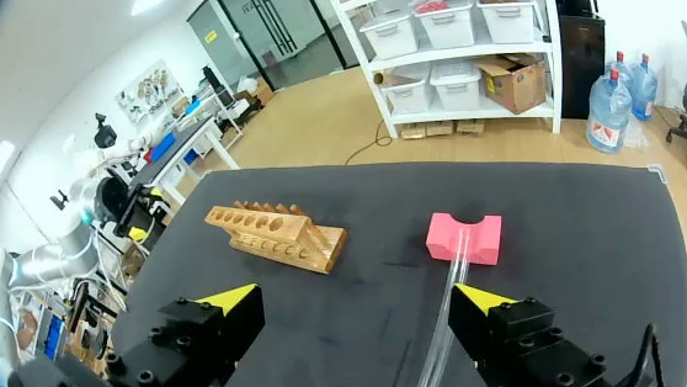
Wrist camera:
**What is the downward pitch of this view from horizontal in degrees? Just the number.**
40

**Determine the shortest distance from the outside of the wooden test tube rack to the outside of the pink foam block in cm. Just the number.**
12.3

